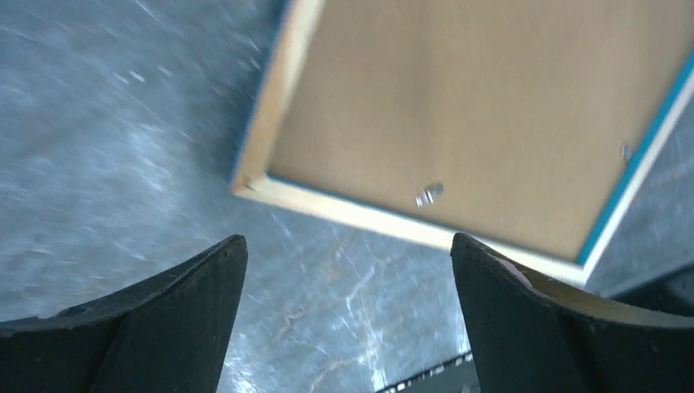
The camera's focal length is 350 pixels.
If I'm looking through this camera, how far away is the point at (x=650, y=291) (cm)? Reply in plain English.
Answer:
Around 40.7 cm.
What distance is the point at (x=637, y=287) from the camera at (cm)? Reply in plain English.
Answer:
I'd estimate 40.8 cm.
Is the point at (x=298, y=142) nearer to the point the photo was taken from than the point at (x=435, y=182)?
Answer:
yes
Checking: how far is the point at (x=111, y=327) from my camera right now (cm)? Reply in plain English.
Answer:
Approximately 6.5 cm.
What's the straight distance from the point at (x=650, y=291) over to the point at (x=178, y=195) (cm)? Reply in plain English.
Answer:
Looks like 50.2 cm.
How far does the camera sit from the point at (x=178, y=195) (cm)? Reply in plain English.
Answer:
Around 20.9 cm.
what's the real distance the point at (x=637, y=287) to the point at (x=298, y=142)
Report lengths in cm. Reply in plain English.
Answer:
The distance is about 43.3 cm.
